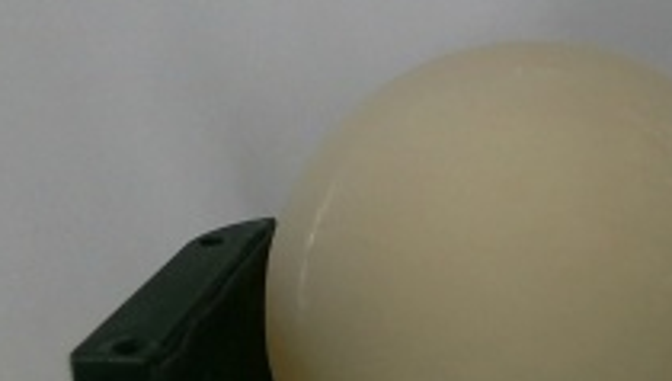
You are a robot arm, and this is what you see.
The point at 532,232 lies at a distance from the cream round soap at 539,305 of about 0.8 centimetres.
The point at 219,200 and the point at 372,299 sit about 4.9 centimetres from each other.
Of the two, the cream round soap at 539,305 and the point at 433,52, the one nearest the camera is the cream round soap at 539,305.
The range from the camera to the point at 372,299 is 7.6 centimetres.
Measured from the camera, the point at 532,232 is 7.0 centimetres away.
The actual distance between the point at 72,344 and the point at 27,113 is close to 3.9 centimetres.
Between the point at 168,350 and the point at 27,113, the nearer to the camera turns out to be the point at 168,350.
